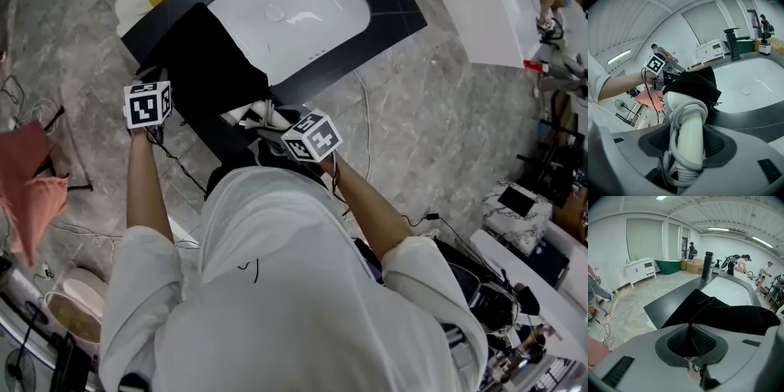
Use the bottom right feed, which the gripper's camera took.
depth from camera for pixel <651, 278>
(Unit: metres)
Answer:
2.17 meters
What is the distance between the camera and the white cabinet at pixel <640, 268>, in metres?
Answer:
1.59 meters
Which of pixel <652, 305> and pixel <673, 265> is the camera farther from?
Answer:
pixel <673, 265>
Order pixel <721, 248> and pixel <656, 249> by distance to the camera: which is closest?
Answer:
pixel <656, 249>
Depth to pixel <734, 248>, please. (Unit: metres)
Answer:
2.44 meters
